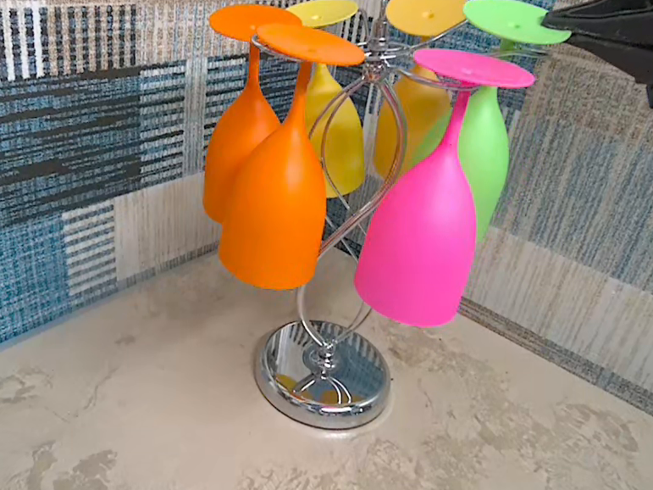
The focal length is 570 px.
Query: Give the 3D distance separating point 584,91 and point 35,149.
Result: roughly 61.1 centimetres
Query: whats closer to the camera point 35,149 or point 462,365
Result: point 35,149
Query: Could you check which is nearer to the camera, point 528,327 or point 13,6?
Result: point 13,6
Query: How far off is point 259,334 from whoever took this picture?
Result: roughly 67.3 centimetres
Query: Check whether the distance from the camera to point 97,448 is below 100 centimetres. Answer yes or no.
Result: yes
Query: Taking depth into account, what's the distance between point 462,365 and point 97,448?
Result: roughly 42.2 centimetres
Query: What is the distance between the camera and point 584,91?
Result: roughly 69.3 centimetres
